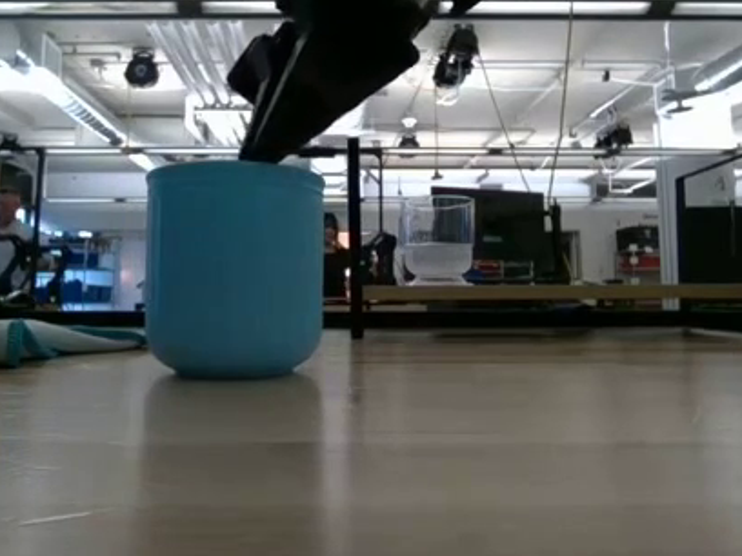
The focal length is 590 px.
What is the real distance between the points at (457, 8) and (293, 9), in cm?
7.2
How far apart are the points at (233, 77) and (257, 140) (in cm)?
11.9
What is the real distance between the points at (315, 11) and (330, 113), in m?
0.042
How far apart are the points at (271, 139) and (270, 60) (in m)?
0.063
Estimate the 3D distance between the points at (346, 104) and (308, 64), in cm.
2.3
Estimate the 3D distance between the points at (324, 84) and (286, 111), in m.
0.021
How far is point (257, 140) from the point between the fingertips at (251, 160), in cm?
1.6
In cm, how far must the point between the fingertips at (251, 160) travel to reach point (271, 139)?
1.7
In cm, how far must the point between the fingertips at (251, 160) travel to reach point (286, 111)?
2.7
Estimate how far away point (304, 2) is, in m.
0.249
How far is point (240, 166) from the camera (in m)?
0.269
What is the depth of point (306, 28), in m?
0.250
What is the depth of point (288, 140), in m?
0.251
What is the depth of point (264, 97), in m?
0.284
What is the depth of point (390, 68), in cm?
26.0
